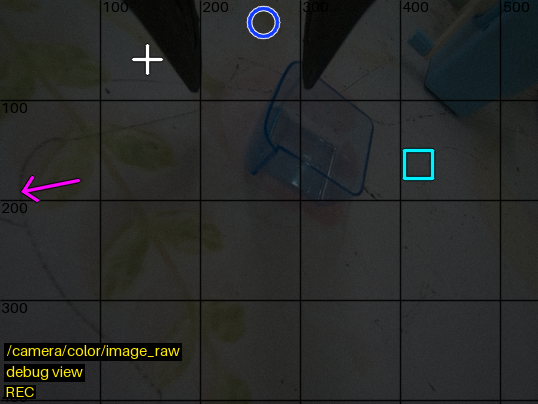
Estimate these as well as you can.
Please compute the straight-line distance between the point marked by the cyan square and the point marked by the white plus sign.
About 19.6 cm apart.

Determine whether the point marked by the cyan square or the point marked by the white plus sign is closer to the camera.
The closer one is the point marked by the white plus sign.

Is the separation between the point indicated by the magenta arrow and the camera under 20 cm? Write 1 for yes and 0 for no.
1

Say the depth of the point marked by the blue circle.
16.3 cm.

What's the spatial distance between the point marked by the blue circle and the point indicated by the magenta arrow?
My estimate is 16.7 cm.

